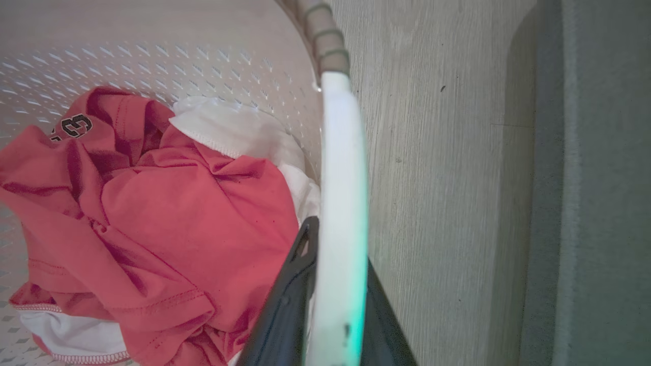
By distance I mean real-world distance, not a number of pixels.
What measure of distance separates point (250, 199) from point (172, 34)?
0.11 meters

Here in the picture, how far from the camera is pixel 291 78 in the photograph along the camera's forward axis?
0.472 feet

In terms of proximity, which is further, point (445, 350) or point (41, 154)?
point (445, 350)

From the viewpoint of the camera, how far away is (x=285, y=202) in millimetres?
176

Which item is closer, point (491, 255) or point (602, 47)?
point (602, 47)

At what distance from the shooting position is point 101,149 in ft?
0.59

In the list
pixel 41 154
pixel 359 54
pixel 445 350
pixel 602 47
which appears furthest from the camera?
pixel 359 54

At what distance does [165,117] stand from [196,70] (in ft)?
0.19

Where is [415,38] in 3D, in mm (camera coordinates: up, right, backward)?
(159, 102, -280)

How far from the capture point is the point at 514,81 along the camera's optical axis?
258 millimetres

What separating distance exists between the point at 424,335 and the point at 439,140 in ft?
0.64

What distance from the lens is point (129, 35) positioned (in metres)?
0.14

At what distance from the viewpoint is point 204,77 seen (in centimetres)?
16.7

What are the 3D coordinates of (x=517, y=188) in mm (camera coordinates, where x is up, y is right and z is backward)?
(-8, 190, -243)

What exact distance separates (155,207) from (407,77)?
26.8 cm

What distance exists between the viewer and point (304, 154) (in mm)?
199

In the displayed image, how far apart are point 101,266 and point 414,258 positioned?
248mm

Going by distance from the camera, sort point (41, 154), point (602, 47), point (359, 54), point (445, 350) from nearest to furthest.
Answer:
1. point (602, 47)
2. point (41, 154)
3. point (445, 350)
4. point (359, 54)

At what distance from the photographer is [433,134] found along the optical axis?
264mm

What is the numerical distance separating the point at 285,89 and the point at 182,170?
95 millimetres

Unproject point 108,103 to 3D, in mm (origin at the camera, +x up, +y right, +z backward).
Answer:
(58, -164, -186)

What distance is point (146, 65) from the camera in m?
0.16

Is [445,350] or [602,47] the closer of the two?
[602,47]
